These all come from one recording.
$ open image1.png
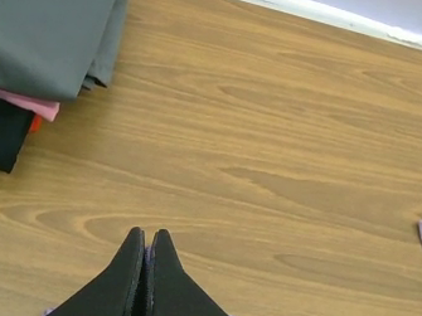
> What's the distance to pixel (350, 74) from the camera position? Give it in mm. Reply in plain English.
In camera coordinates, pixel (350, 74) has a depth of 549 millimeters.
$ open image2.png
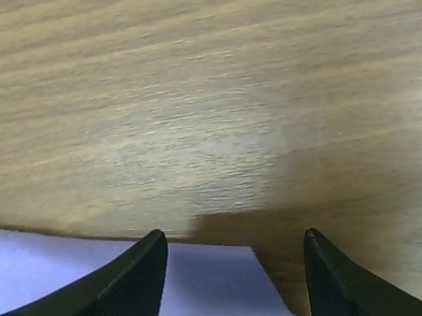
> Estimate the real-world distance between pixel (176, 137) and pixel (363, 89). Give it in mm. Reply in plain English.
The distance separating pixel (176, 137) and pixel (363, 89) is roughly 70 millimeters.
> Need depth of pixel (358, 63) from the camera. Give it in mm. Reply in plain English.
The camera sees pixel (358, 63) at a depth of 138 millimeters.
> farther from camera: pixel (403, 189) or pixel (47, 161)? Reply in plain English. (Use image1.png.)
Out of pixel (403, 189) and pixel (47, 161), the one further from the camera is pixel (403, 189).
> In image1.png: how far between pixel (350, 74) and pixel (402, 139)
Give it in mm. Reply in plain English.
The distance from pixel (350, 74) to pixel (402, 139) is 89 millimeters.
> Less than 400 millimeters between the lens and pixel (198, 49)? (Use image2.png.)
yes
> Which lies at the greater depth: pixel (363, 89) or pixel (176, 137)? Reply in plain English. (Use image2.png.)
Comparing pixel (363, 89) with pixel (176, 137), the object at greater depth is pixel (176, 137).
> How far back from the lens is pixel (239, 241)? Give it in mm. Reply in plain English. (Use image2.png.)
Pixel (239, 241) lies at roughly 158 millimeters from the camera.
